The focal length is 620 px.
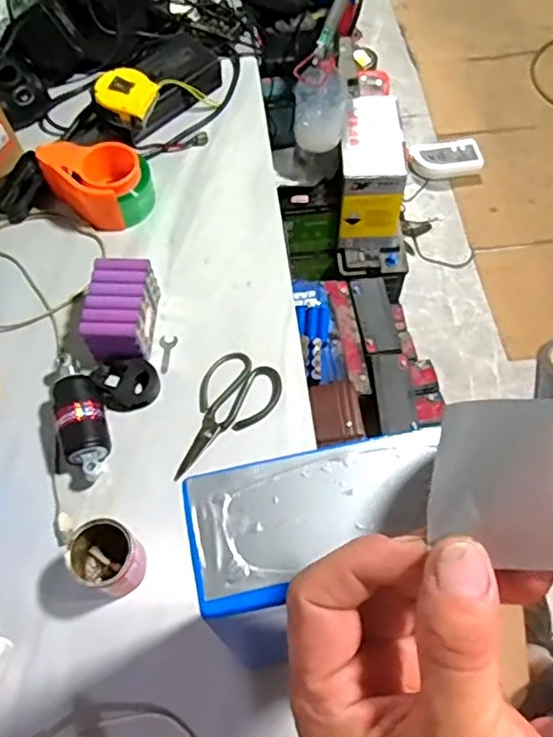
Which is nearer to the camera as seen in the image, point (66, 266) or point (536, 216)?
point (66, 266)

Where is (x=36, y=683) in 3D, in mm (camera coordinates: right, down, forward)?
(-231, 303, 595)

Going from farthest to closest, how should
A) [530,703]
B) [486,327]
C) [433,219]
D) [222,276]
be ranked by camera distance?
1. [433,219]
2. [486,327]
3. [222,276]
4. [530,703]

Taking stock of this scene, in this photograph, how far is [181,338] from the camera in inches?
30.59

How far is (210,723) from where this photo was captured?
58.7cm

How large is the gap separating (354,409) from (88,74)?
683 millimetres

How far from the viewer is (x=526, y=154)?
1.884 meters

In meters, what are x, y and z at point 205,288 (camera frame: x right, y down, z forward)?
(-0.092, -0.103, 0.808)

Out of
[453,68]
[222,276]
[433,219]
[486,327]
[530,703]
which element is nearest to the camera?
[530,703]

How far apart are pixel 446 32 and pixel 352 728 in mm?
2405

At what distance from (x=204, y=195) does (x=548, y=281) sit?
1.160 meters

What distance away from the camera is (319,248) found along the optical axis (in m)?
1.559

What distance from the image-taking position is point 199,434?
28.13 inches

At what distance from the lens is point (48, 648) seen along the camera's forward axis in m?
0.610

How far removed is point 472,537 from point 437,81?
85.59 inches

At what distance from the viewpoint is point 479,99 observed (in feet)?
6.669

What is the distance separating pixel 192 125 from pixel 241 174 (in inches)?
5.22

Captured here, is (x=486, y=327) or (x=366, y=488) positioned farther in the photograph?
(x=486, y=327)

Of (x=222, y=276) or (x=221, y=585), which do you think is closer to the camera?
(x=221, y=585)

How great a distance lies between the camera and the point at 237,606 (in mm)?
285

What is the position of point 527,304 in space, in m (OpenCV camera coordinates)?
(0.662, -0.168, 1.650)

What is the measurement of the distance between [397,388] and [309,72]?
0.637 meters

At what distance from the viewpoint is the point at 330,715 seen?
0.211 metres
